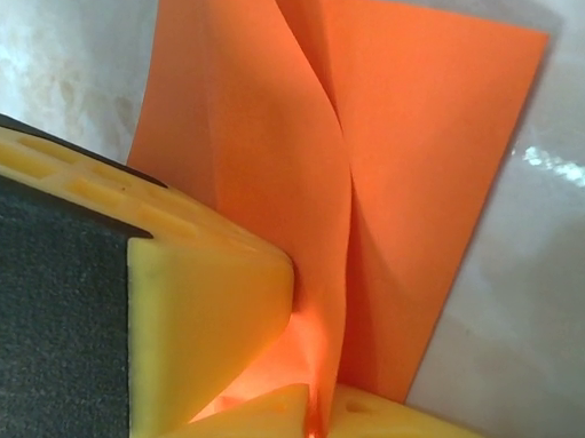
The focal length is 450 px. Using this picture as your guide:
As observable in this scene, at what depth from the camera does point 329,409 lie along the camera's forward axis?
75 mm

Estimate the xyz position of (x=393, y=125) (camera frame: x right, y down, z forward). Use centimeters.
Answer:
(1.7, -1.6, 7.6)

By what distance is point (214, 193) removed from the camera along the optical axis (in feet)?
0.355

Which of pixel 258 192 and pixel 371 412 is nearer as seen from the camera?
pixel 371 412

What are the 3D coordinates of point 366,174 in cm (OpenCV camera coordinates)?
(1.3, -0.8, 8.0)

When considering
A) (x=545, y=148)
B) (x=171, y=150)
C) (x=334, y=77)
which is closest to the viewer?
(x=545, y=148)

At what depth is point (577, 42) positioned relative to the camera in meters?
0.058

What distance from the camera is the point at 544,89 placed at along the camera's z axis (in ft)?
0.200

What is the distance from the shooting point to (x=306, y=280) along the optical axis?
90 mm

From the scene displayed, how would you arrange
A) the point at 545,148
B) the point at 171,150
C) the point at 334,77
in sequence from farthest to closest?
the point at 171,150
the point at 334,77
the point at 545,148

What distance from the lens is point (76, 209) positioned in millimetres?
66

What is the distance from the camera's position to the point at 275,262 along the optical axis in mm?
86

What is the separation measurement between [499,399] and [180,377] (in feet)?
0.168

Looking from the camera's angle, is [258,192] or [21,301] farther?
[258,192]

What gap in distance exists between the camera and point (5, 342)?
65mm

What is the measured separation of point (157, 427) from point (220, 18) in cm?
7.8

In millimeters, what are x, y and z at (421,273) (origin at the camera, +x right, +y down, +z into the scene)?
(22, 9, 75)

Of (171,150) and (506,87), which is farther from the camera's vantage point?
(171,150)

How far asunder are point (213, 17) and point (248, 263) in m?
0.053

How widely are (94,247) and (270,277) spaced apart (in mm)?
32

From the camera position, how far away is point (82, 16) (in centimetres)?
14.0

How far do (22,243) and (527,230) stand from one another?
0.071 m

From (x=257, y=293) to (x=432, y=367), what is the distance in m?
0.033
